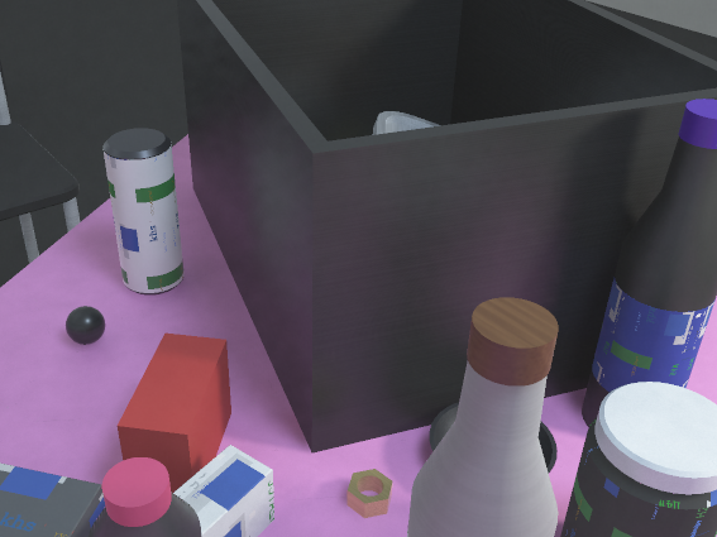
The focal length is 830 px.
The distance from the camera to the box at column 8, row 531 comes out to 45.8 centimetres.
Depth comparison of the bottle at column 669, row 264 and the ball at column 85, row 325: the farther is the ball.
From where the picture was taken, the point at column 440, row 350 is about 54.6 centimetres away.
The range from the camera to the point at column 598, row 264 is 55.7 centimetres.
